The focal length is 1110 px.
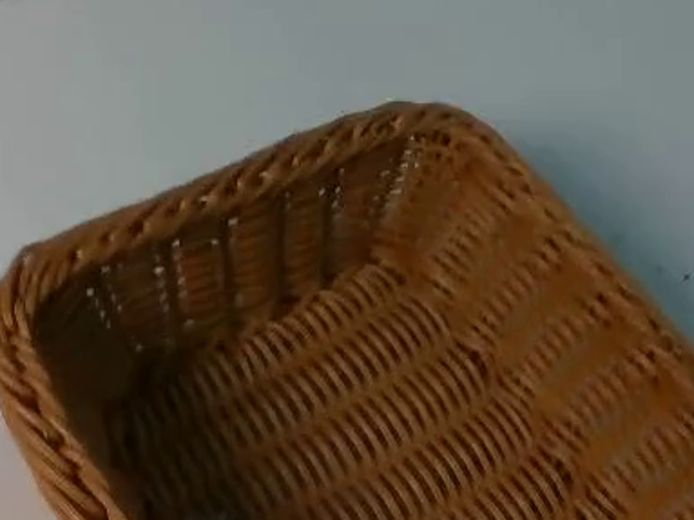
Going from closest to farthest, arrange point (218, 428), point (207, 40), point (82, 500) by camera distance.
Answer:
1. point (82, 500)
2. point (218, 428)
3. point (207, 40)

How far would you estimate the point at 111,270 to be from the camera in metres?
0.34

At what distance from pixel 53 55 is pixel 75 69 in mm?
12

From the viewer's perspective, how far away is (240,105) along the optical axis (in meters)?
0.48

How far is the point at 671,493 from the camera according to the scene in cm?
36.5

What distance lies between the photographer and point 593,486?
0.38 metres

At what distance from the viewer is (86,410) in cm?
35.6

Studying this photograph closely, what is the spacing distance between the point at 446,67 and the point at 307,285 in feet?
0.54

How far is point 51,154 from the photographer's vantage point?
44.4cm

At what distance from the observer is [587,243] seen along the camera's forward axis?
0.38 m

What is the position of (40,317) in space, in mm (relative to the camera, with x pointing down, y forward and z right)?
(17, 328, -91)

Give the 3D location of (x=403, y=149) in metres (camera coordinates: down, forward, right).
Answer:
(-0.039, 0.397, 0.020)

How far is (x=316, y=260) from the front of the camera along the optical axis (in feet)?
1.32

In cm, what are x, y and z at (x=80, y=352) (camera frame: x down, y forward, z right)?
(3.0, 35.1, -8.5)

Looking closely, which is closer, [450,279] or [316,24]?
[450,279]

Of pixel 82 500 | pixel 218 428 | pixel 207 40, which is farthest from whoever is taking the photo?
pixel 207 40

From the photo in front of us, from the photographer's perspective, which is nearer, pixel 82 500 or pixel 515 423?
pixel 82 500

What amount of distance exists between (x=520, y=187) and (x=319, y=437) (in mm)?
111

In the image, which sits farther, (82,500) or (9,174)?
(9,174)

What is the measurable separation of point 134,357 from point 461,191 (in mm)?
131

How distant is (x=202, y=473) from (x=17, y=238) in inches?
4.86

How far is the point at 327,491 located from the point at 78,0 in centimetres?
25.7

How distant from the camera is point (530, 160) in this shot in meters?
0.50
